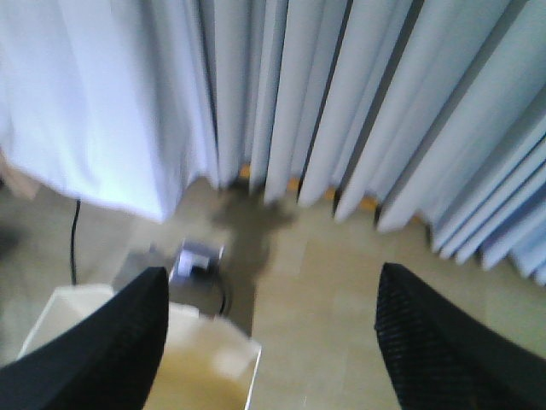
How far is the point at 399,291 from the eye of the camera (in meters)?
0.101

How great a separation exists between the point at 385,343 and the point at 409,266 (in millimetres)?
1164

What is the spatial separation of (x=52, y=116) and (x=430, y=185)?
2.814ft

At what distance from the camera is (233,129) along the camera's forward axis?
1.031 m

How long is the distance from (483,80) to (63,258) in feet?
3.522

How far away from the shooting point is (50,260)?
1127 mm

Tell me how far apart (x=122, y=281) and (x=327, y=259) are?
0.557m

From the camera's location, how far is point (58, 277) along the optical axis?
1.106 meters

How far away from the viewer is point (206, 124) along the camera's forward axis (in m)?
1.029

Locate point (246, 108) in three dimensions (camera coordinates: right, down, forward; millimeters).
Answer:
(-62, -194, 1003)

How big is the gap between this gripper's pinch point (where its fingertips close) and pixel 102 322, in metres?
0.049

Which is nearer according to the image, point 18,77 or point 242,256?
point 18,77

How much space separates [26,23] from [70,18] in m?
0.076

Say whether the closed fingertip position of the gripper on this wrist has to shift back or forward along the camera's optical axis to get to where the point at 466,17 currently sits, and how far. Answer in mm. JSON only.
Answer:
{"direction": "forward", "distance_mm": 578}

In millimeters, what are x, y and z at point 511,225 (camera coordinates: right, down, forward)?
(583, 84, 1046)

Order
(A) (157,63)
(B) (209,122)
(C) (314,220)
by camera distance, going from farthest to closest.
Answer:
1. (C) (314,220)
2. (B) (209,122)
3. (A) (157,63)

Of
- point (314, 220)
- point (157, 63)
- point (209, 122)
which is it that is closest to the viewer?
point (157, 63)

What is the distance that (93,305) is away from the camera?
650 mm

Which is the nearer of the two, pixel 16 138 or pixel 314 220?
pixel 16 138

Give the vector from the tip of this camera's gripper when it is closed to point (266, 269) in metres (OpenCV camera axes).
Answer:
(-0.019, 0.188, 1.047)

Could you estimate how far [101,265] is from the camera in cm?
113.4

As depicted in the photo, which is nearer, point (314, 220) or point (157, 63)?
point (157, 63)

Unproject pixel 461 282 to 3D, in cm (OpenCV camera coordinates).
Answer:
(52.9, 25.7, 119.6)

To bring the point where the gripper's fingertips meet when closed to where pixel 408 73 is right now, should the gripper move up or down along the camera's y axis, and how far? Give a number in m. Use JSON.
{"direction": "up", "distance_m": 0.247}

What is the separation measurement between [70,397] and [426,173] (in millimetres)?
1004

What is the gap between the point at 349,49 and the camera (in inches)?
30.75

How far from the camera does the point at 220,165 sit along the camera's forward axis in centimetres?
115.3
